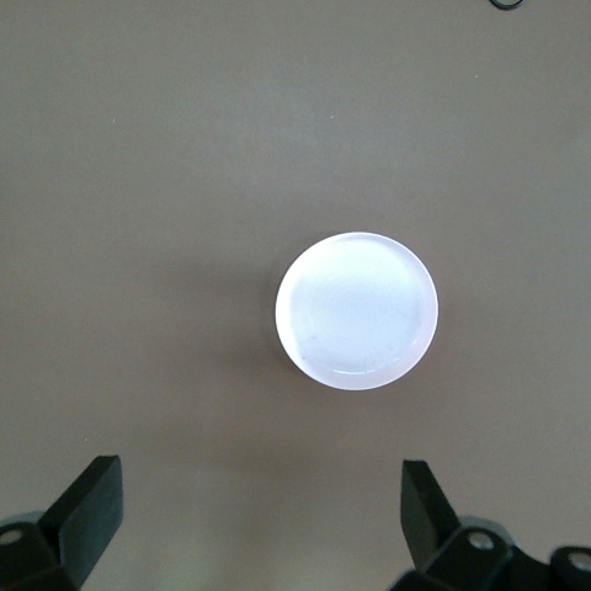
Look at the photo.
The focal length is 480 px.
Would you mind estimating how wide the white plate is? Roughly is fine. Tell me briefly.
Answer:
About 7 in, judging by the image.
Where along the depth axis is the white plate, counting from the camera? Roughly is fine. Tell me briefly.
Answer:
The white plate sits about 22 in away.
